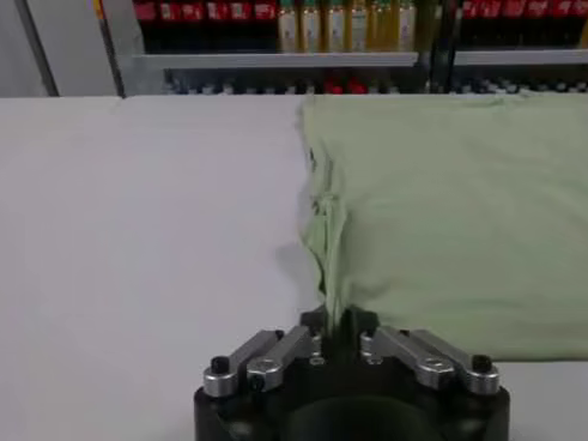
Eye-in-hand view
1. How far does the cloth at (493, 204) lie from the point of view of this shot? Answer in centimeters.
34.5
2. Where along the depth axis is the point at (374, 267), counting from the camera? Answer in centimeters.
28.0
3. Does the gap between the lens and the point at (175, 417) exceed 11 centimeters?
yep
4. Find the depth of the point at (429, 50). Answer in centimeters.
114.7
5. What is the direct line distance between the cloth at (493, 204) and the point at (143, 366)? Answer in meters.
0.306
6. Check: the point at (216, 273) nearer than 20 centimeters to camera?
nope
